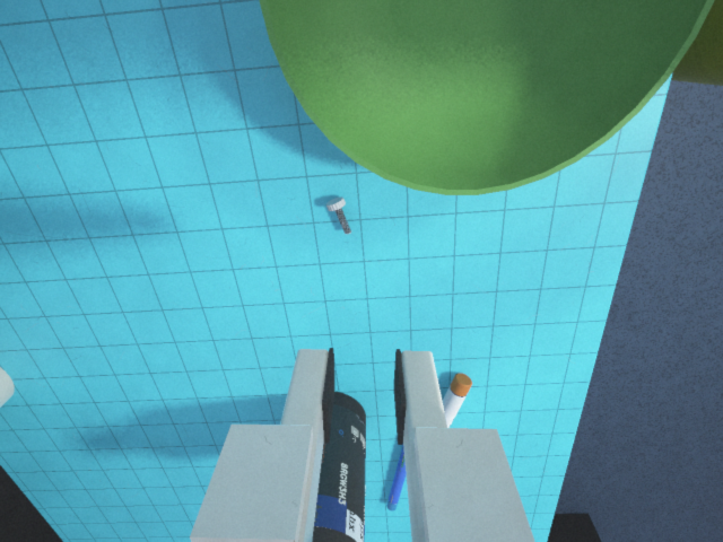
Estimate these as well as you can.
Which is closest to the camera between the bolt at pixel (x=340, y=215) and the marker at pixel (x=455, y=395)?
The bolt

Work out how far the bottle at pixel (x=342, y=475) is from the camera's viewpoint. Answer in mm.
279 millimeters

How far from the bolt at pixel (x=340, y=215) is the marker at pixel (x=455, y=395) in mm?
177 millimeters

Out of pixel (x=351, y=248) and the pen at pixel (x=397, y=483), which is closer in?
Pixel (x=351, y=248)

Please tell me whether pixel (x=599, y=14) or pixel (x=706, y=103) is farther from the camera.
Pixel (x=706, y=103)

